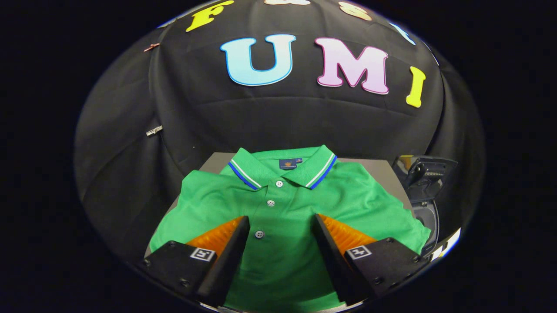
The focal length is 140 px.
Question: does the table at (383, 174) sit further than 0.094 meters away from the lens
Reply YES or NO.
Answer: YES

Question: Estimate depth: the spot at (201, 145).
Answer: Approximately 0.717 meters

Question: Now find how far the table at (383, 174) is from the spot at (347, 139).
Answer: Approximately 0.519 meters

